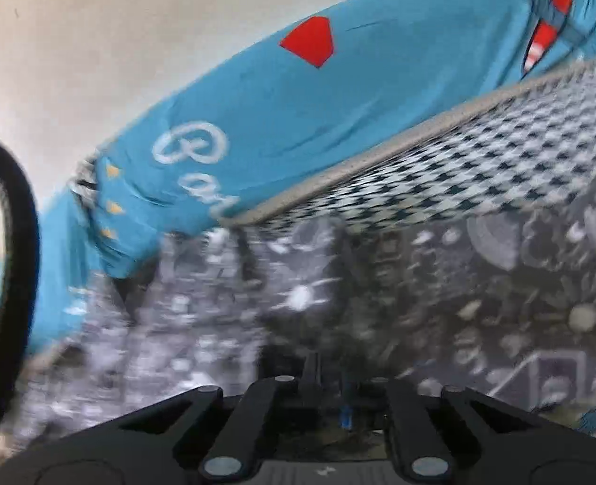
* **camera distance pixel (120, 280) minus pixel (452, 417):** 30.1 cm
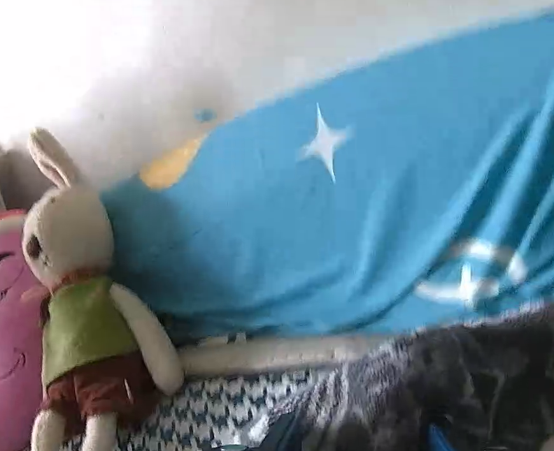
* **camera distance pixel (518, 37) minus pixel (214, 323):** -18.4 cm
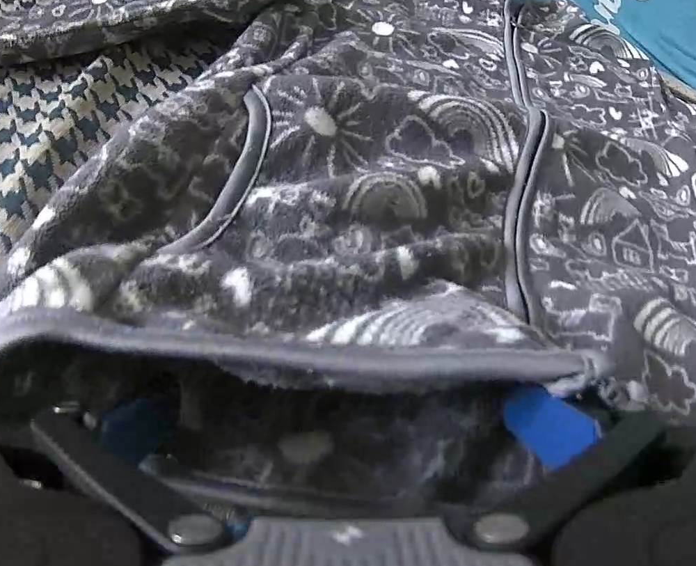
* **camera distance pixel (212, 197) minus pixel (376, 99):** -4.2 cm
